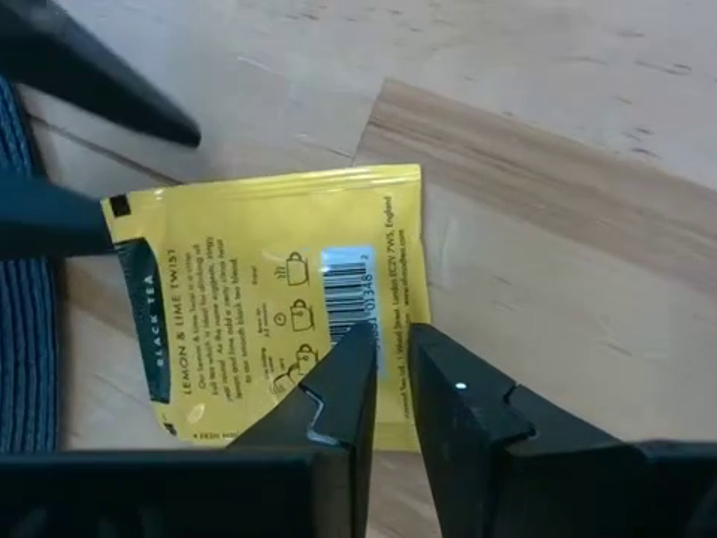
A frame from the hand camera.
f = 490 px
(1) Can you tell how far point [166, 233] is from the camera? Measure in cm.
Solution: Depth: 12.0 cm.
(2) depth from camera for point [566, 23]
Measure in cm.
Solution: 9.8 cm, roughly.
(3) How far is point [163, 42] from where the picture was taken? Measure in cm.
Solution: That's 12.4 cm.
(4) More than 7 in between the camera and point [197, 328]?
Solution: No
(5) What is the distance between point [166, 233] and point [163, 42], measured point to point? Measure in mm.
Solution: About 50 mm apart.
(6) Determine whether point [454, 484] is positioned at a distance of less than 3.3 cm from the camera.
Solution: No
